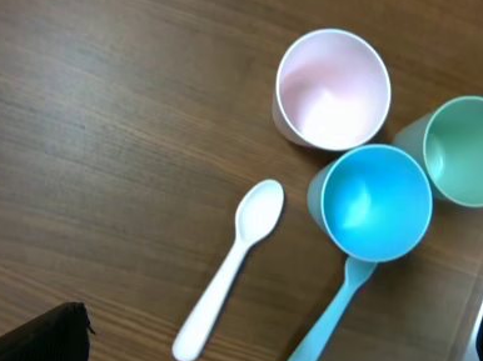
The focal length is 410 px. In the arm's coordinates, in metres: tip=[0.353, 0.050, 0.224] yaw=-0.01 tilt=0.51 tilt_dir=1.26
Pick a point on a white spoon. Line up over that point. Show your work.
White spoon: at (258, 211)
Spot straight below the gripper: (236, 230)
Offset right in the image ≈ 0.017 m
Offset up in the image ≈ 0.015 m
Image right, in the arm's axes = (cos(yaw), sin(yaw)) = (cos(-0.01), sin(-0.01)) = (1.000, -0.010)
Image up, in the arm's axes = (-sin(yaw), cos(yaw)) = (0.010, 1.000)
Move = offset right · image right + offset up · image up = 0.017 · (1.000, -0.010) + 0.015 · (0.010, 1.000) = (0.017, 0.015) m
Target = tip + move = (0.353, 0.050) + (0.017, 0.015) = (0.370, 0.065) m
Distance to move = √(0.017² + 0.015²) = 0.023 m
Lined up already (within 0.02 m)? 0.023 ≥ 0.02, so no
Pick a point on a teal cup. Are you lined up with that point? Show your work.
Teal cup: at (464, 141)
Spot straight below the gripper: (236, 230)
Offset right in the image ≈ 0.184 m
Offset up in the image ≈ 0.074 m
Image right, in the arm's axes = (cos(yaw), sin(yaw)) = (cos(-0.01), sin(-0.01)) = (1.000, -0.010)
Image up, in the arm's axes = (-sin(yaw), cos(yaw)) = (0.010, 1.000)
Move = offset right · image right + offset up · image up = 0.184 · (1.000, -0.010) + 0.074 · (0.010, 1.000) = (0.185, 0.072) m
Target = tip + move = (0.353, 0.050) + (0.185, 0.072) = (0.538, 0.122) m
Distance to move = √(0.185² + 0.072²) = 0.199 m
Lined up (within 0.02 m)? 0.199 ≥ 0.02, so no
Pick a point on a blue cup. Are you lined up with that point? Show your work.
Blue cup: at (369, 195)
Spot straight below the gripper: (236, 230)
Offset right in the image ≈ 0.109 m
Offset up in the image ≈ 0.029 m
Image right, in the arm's axes = (cos(yaw), sin(yaw)) = (cos(-0.01), sin(-0.01)) = (1.000, -0.010)
Image up, in the arm's axes = (-sin(yaw), cos(yaw)) = (0.010, 1.000)
Move = offset right · image right + offset up · image up = 0.109 · (1.000, -0.010) + 0.029 · (0.010, 1.000) = (0.109, 0.028) m
Target = tip + move = (0.353, 0.050) + (0.109, 0.028) = (0.462, 0.078) m
Distance to move = √(0.109² + 0.028²) = 0.113 m
Lined up (within 0.02 m)? 0.113 ≥ 0.02, so no
